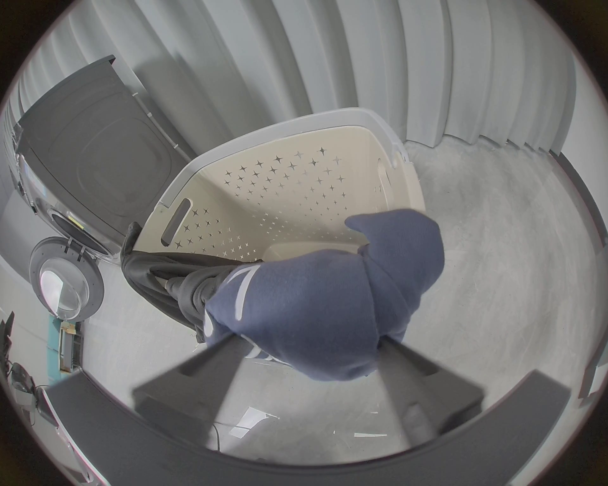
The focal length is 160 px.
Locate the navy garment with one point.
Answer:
(329, 316)

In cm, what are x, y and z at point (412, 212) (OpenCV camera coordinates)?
(6.6, -1.8, 9.0)

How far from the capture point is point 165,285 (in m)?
0.170

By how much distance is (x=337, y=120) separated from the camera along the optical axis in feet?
0.642

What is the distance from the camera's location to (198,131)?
1.803 ft

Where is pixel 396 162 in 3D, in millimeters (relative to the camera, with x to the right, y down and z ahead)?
(76, -66, 117)

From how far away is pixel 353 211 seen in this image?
345mm

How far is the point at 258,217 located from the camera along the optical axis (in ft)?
1.437

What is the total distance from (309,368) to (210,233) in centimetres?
37.3

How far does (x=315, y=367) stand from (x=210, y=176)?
38.8 cm

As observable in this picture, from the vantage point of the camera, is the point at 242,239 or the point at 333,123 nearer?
the point at 333,123

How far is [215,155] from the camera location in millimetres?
282

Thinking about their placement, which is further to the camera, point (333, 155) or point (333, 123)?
point (333, 155)

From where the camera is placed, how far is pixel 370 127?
16.8cm

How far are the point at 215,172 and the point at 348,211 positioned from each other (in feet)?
0.989

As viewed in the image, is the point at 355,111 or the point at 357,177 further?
the point at 357,177

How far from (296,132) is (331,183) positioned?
114 mm

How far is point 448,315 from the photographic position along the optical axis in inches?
11.62
